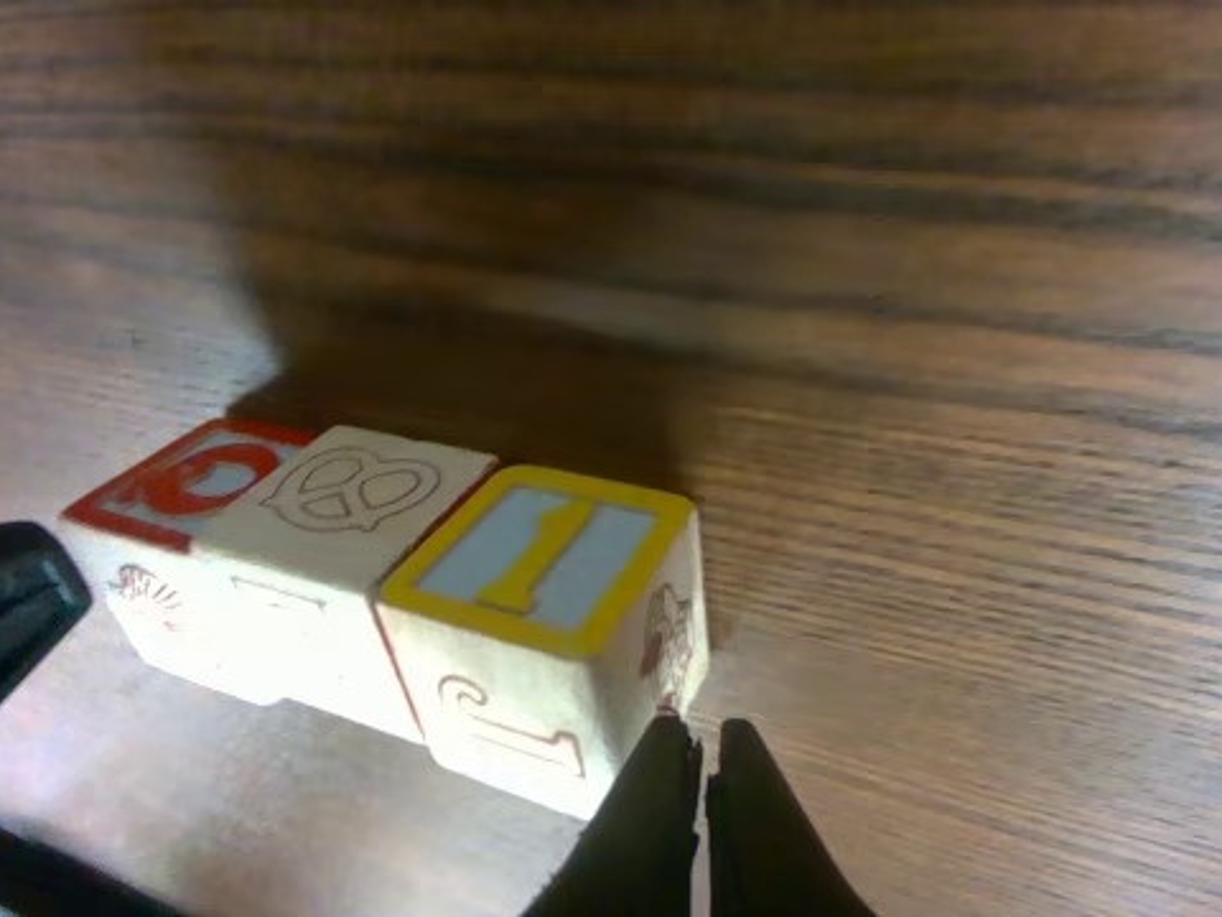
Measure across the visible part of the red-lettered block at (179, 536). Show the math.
Actual size ~ 3.8 cm
Opposite edges: (164, 668), (192, 430)
Size in the image = sqrt((192 - 164)**2 + (668 - 430)**2) = 240 px
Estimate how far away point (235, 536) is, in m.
0.11
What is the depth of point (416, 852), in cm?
21.6
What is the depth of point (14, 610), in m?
0.12
